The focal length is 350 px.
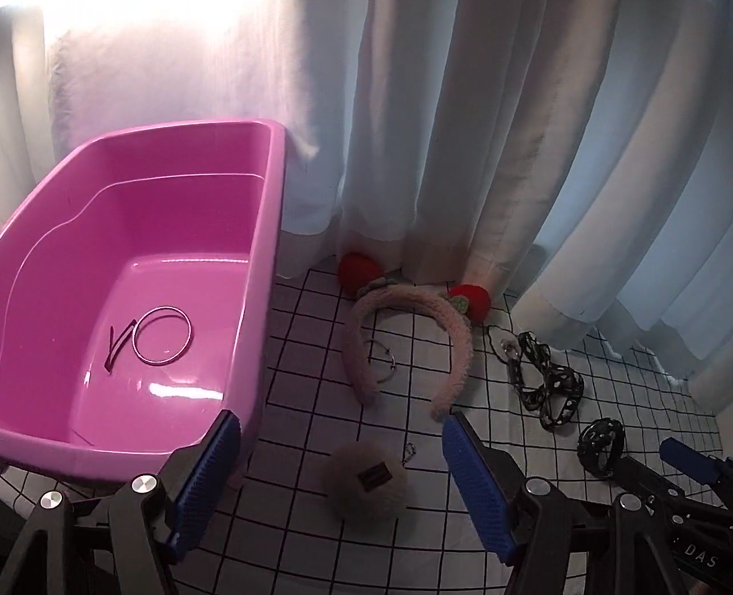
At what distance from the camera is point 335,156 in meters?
0.335

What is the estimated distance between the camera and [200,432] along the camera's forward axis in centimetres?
27.8

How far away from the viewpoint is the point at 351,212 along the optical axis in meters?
0.402

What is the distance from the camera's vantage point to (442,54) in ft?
0.845

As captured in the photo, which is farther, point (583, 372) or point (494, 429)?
point (583, 372)

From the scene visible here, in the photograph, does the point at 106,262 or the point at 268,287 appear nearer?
the point at 268,287

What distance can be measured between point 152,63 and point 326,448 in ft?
1.515

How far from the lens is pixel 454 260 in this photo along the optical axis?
44.3cm

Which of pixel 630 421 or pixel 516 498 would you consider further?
pixel 630 421

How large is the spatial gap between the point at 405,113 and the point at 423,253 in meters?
0.182

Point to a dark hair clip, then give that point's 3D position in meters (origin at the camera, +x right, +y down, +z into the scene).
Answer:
[115, 344], at (-0.274, 0.046, 0.309)

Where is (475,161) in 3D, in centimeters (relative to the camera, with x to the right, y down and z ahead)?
(11.7, -14.6, 33.9)

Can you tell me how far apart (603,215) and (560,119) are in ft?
0.366

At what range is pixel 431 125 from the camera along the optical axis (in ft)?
1.044

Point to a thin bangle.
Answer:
[162, 328]

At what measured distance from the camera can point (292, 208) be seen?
1.216ft

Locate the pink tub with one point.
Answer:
[263,264]

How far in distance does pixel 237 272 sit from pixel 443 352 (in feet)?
0.885

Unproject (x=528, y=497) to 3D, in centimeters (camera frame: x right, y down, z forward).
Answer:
(4.0, 4.7, 6.7)

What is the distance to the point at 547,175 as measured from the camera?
306 mm
